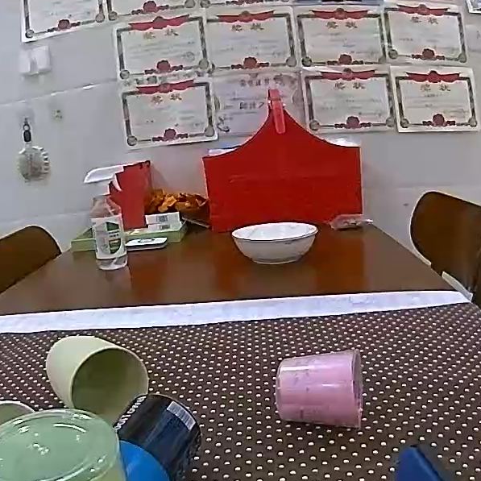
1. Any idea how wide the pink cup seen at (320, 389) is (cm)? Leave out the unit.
7
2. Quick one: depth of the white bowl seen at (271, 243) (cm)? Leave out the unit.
91
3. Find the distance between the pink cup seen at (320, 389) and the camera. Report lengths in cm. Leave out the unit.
39
